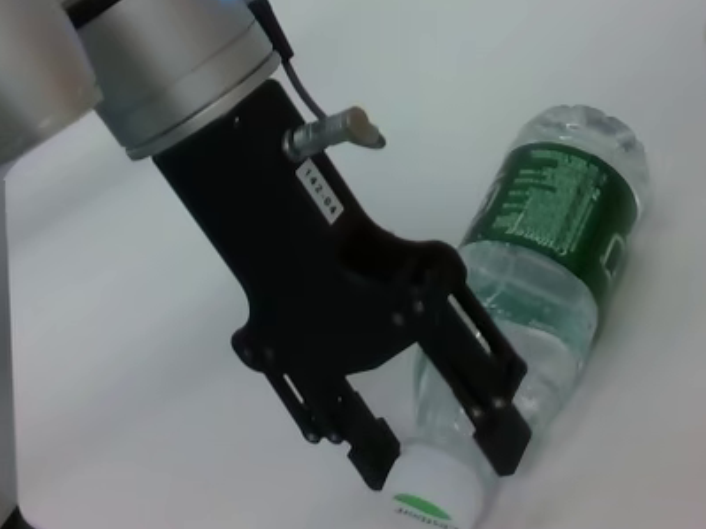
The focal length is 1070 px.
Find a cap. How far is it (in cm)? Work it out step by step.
Position in the image: (436, 489)
Endpoints: (393, 469), (482, 509)
Span in the image = sqrt((482 - 393)^2 + (509 - 469)^2) = 98 px
True span: about 3.2 cm
Depth = focal length * true span / span in the image = 1070 * 3.2 / 98 = 34.9 cm
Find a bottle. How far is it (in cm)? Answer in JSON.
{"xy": [561, 209], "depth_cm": 40.5}
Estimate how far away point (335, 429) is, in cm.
35.4
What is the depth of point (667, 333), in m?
0.407
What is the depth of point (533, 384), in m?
0.380
